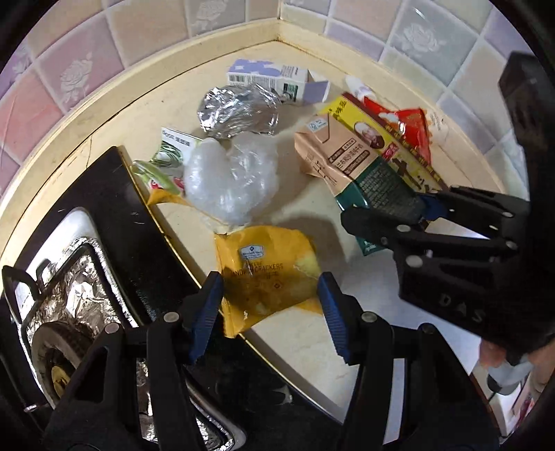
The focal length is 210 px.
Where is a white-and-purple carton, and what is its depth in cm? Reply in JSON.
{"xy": [267, 77], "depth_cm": 18.9}
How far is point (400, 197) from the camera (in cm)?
12.5
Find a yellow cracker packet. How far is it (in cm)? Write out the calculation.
Location: (267, 274)
Endpoints: (259, 225), (274, 313)
Size in pixels = sqrt((274 - 259)^2 + (313 - 225)^2) = 89 px
True size: about 5.4 cm
Depth = focal length * true size / size in pixels = 210 * 5.4 / 89 = 12.7 cm
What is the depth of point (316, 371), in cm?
13.2
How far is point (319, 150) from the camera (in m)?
0.140
